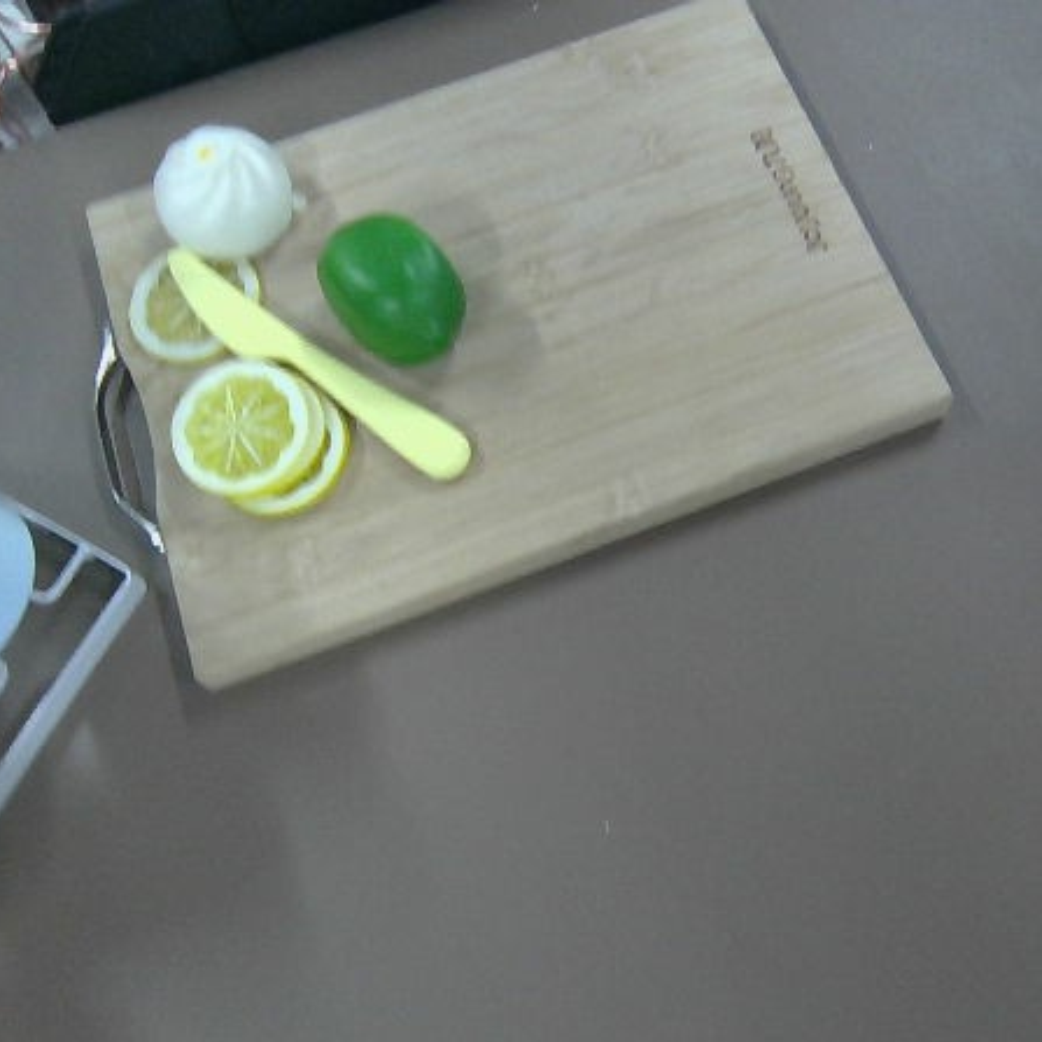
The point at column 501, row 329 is 0.6 inches above the table.
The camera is 16.7 inches above the table.
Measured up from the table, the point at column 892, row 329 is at 0.6 inches.
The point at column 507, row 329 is 0.6 inches above the table.
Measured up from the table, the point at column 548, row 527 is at 0.6 inches.
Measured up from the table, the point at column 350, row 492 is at 0.7 inches.
